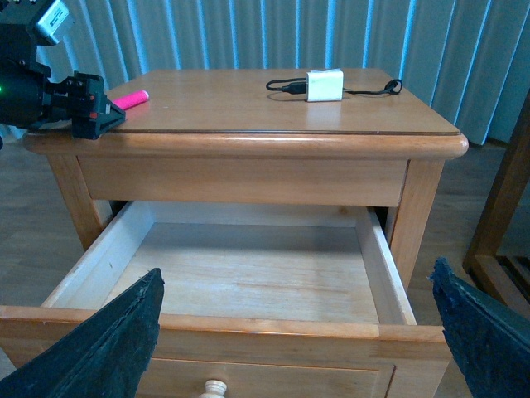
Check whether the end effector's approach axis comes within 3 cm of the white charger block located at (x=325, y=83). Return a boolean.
false
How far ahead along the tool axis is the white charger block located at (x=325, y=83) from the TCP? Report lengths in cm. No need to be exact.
39 cm
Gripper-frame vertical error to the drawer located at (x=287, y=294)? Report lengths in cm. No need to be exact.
24 cm down
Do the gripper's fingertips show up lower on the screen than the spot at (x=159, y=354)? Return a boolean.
false
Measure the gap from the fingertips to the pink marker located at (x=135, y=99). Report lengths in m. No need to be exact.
0.43 m
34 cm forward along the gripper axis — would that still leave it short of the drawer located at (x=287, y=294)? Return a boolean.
false
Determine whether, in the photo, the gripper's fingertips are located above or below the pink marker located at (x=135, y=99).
below
